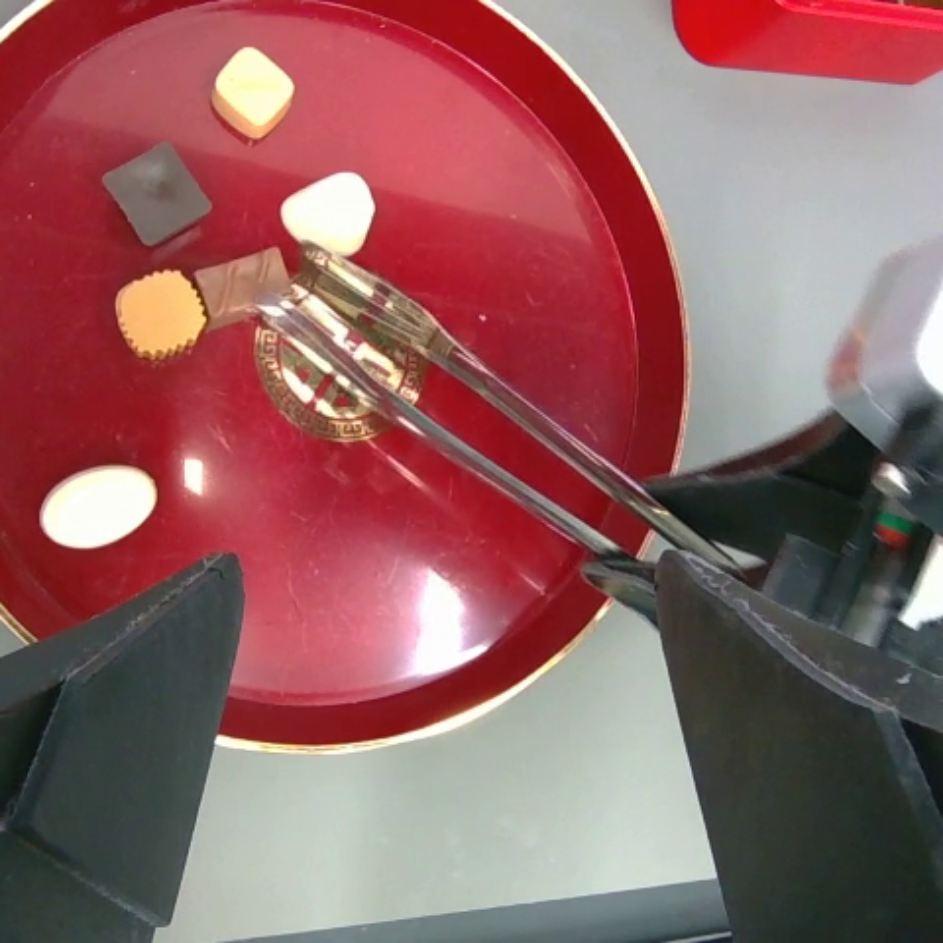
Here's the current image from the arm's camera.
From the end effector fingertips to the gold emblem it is 168 mm.
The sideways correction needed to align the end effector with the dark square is 102 mm to the left.
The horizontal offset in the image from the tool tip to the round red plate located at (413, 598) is 14 mm to the left.
